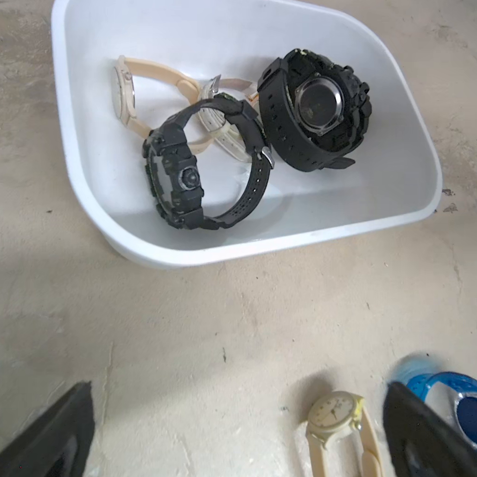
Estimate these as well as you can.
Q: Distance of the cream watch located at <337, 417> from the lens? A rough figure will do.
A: 18 cm
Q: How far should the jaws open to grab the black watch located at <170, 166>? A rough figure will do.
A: 8 cm
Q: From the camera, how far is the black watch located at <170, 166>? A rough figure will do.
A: 16 cm
